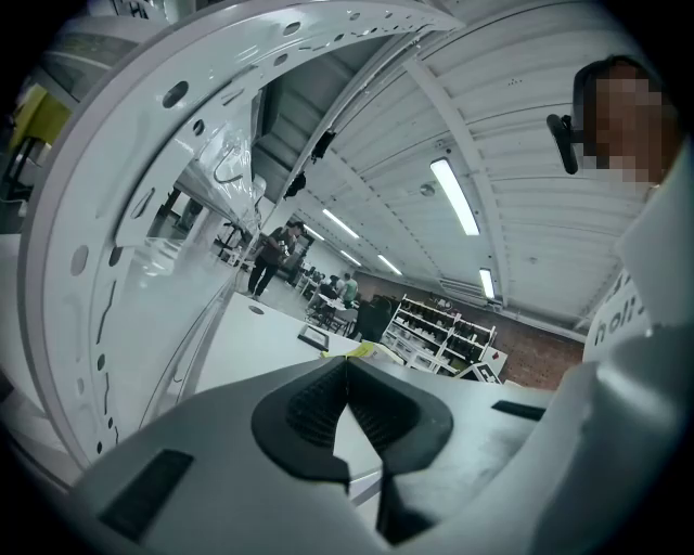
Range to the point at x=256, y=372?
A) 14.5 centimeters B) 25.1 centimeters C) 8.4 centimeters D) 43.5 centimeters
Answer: B
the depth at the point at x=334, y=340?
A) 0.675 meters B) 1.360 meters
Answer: A
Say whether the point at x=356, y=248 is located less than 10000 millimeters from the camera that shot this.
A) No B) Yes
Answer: B
